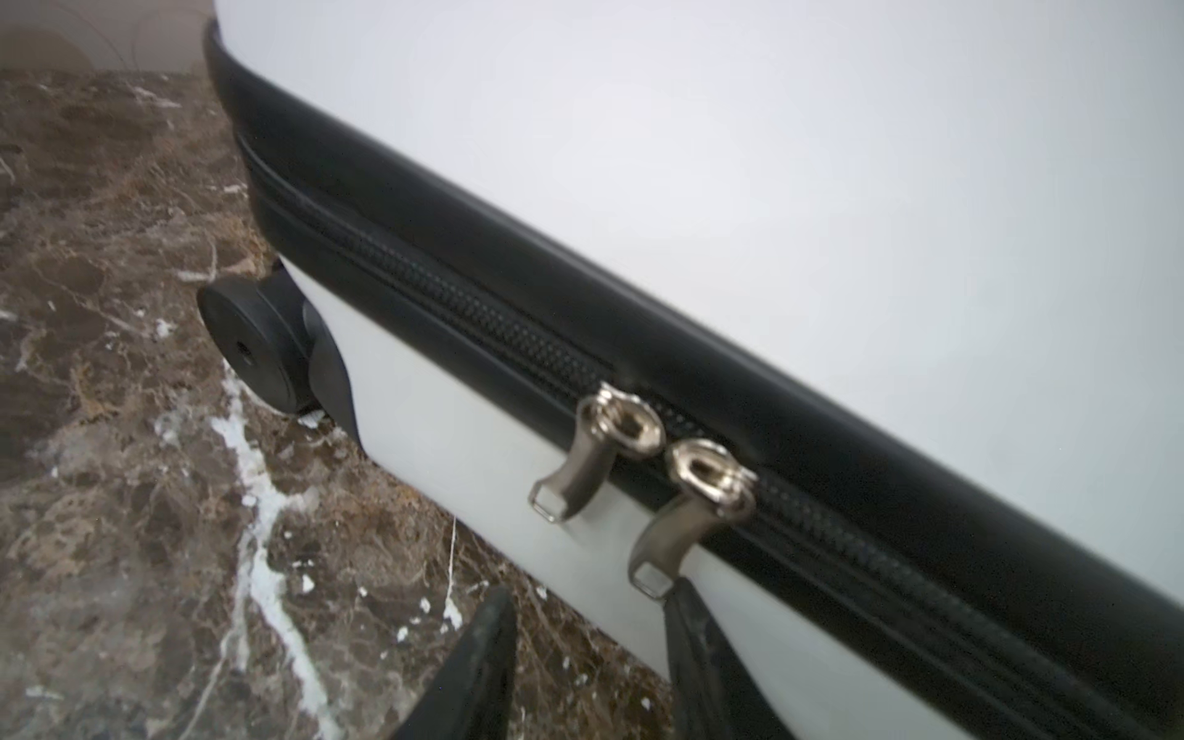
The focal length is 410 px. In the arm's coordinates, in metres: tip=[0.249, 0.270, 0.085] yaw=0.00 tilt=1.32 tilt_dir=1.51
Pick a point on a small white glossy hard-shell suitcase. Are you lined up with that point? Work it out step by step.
Small white glossy hard-shell suitcase: pixel (725, 286)
Spot straight below the gripper: (542, 694)
Gap right in the image ≈ 0.003 m
Gap up in the image ≈ 0.015 m
Image right, in the arm's axes = (cos(yaw), sin(yaw)) = (cos(0.00), sin(0.00)) = (1.000, 0.000)
Image up, in the arm's axes = (-sin(yaw), cos(yaw)) = (0.000, 1.000)
Move = gap right × image right + gap up × image up = 0.003 × (1.000, 0.000) + 0.015 × (0.000, 1.000) = (0.003, 0.015) m
Goal = tip + move = (0.249, 0.270) + (0.003, 0.015) = (0.252, 0.285) m
Distance to move = √(0.003² + 0.015²) = 0.015 m
Lined up (within 0.02 m)? 0.015 < 0.02, so yes
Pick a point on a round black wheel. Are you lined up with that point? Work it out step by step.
Round black wheel: pixel (261, 337)
Spot straight below the gripper: (542, 694)
Gap right in the image ≈ -0.126 m
Gap up in the image ≈ 0.087 m
Image right, in the arm's axes = (cos(yaw), sin(yaw)) = (cos(0.00), sin(0.00)) = (1.000, 0.000)
Image up, in the arm's axes = (-sin(yaw), cos(yaw)) = (0.000, 1.000)
Move = gap right × image right + gap up × image up = -0.126 × (1.000, 0.000) + 0.087 × (0.000, 1.000) = (-0.126, 0.087) m
Goal = tip + move = (0.249, 0.270) + (-0.126, 0.087) = (0.123, 0.357) m
Distance to move = √((-0.126)² + 0.087²) = 0.153 m
Lined up (within 0.02 m)? 0.153 ≥ 0.02, so no
